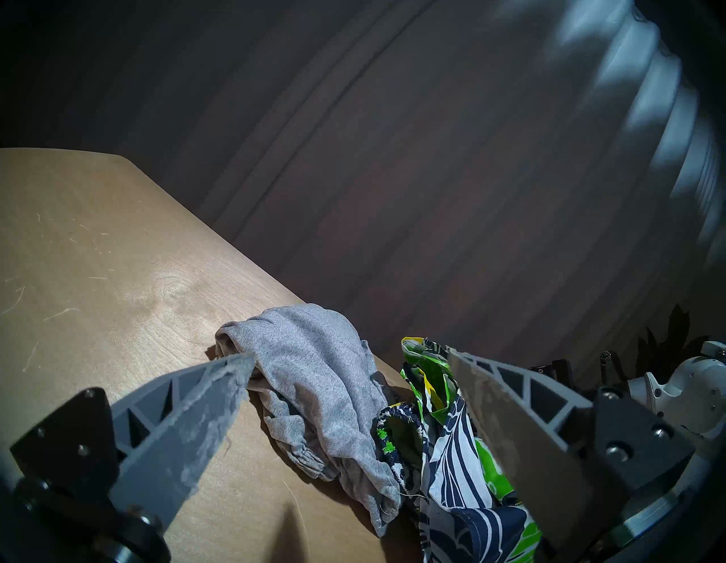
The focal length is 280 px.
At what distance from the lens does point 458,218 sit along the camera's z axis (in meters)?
0.932

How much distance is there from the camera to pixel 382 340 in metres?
1.040

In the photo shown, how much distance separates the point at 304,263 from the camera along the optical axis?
965 mm

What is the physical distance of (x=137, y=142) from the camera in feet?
2.699

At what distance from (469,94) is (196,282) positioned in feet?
3.260

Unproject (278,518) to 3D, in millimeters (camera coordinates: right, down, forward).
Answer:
(-50, 150, 150)

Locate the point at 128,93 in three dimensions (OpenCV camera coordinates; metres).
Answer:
(-0.811, -0.659, 0.772)

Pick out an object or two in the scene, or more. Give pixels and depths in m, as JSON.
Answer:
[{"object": "heather-grey jersey shorts", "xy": [318, 376], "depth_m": 0.225}]

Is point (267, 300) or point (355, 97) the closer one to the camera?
point (267, 300)

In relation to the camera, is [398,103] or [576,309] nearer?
[398,103]

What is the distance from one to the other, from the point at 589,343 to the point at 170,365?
1434mm

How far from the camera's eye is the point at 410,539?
198mm

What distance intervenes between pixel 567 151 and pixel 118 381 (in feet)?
4.197

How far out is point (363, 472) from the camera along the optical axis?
18.9 centimetres

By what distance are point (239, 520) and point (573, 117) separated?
1.347m

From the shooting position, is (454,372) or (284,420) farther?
(284,420)

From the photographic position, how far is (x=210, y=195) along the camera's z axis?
2.921 feet

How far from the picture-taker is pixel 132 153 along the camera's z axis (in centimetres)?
83.1
